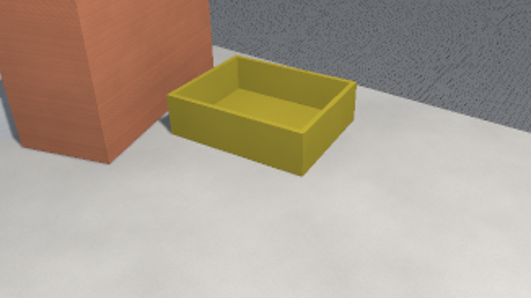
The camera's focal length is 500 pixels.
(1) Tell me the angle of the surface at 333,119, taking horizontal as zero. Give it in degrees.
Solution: about 89°
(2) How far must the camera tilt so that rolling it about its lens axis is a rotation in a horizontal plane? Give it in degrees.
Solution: about 57°
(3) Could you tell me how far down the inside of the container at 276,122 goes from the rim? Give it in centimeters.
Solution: about 2.2cm
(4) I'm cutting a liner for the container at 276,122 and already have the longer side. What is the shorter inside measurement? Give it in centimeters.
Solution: about 5.9cm
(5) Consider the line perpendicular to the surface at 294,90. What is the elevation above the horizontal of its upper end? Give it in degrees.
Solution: about 0°
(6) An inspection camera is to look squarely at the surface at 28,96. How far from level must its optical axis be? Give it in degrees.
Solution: about 0°
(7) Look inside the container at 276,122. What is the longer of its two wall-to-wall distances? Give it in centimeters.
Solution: about 7.6cm
